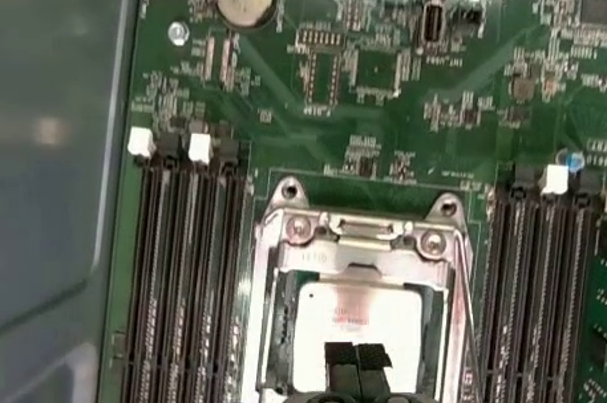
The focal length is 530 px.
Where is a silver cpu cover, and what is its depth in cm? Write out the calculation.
Position in the image: (340, 276)
Endpoints: (251, 294), (465, 313)
Apparent size = √((465 - 251)² + (313 - 294)²) = 215 px
Actual size ≈ 7.5 cm
Distance from the camera = focal length × actual size / apparent size = 530 × 7.5 / 215 = 18.5 cm
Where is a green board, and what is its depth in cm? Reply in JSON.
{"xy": [383, 121], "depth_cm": 18.6}
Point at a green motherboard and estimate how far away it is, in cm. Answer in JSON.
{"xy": [311, 61], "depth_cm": 18.7}
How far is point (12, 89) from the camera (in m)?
0.130
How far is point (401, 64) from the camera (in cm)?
18.5
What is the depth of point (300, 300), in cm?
17.8
